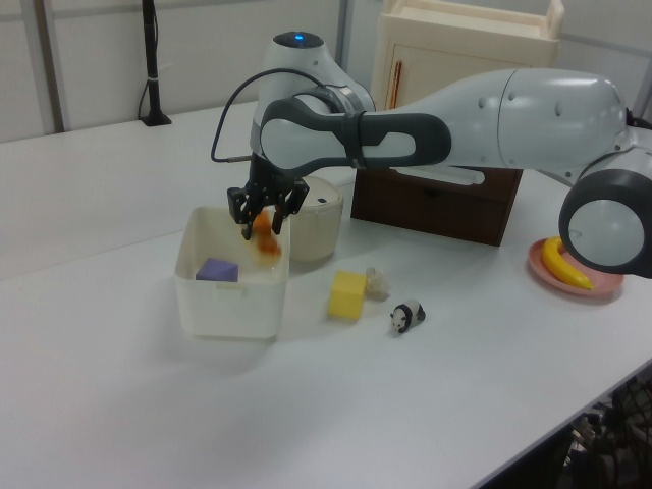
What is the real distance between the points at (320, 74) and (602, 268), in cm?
43.5
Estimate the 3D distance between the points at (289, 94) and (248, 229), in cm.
27.7
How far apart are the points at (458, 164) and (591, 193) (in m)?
0.165
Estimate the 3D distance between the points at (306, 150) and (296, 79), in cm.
13.3
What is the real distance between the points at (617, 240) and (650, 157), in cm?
10.7
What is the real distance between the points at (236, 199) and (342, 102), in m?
0.259
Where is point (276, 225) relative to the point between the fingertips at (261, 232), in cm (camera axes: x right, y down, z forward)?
2.6, -1.2, 0.2
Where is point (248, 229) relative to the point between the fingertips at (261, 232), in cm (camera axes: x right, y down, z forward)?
-1.9, -0.5, -3.3
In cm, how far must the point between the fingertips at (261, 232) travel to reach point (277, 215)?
4.2
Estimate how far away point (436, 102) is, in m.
0.692
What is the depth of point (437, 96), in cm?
70.1
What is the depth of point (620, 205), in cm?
57.3
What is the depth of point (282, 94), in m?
0.852
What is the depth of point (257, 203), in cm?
100.5
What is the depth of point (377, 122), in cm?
70.6
